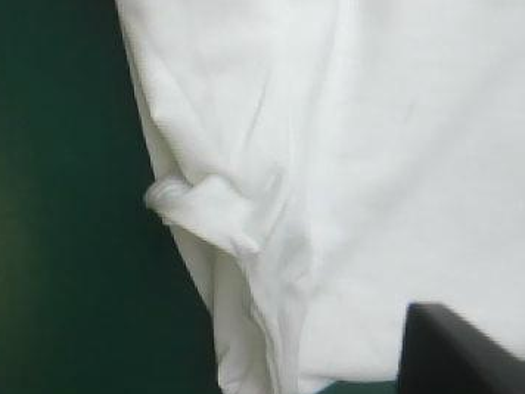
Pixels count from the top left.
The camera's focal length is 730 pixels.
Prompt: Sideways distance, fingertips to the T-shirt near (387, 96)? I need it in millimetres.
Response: 72 mm to the right.

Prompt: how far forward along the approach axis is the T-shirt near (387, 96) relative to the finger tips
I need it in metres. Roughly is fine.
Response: 0.16 m.

